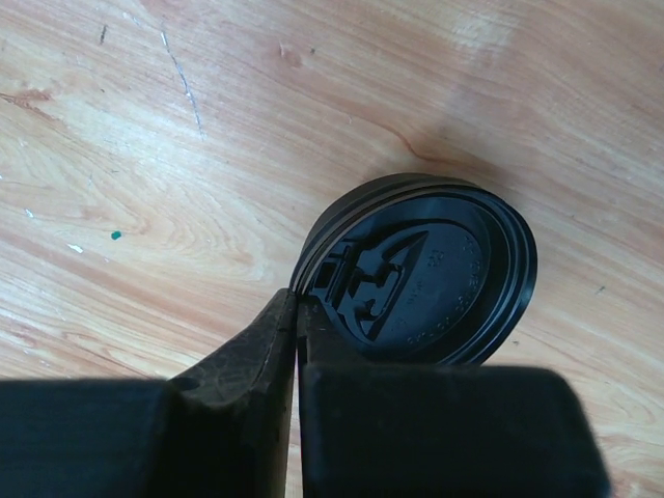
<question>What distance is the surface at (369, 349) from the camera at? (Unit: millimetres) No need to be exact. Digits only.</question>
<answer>173</answer>
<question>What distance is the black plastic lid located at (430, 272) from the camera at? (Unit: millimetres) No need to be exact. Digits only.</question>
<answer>164</answer>
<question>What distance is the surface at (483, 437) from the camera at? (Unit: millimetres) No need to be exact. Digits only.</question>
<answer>32</answer>
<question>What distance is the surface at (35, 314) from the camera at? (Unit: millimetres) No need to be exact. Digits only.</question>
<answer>240</answer>
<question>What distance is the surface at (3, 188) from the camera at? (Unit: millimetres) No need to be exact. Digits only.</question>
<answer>201</answer>
